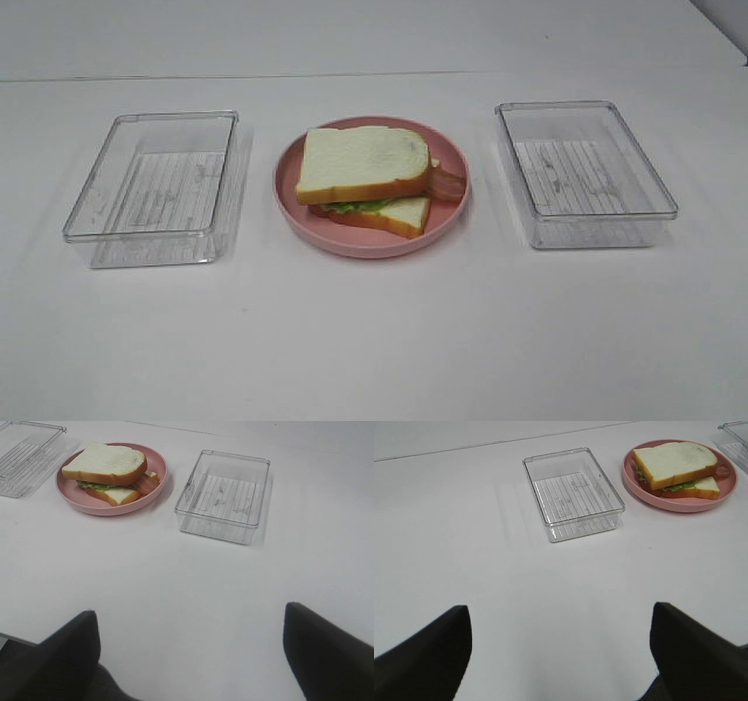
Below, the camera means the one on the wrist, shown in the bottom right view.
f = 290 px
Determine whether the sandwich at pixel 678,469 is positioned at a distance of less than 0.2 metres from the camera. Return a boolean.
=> False
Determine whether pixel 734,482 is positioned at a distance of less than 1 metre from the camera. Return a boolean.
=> True
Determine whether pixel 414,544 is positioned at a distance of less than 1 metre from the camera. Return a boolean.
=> True
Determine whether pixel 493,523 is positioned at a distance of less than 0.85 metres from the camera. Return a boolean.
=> True
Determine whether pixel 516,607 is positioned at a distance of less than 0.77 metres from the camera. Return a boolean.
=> True
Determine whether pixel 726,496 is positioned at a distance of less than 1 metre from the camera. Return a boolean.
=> True
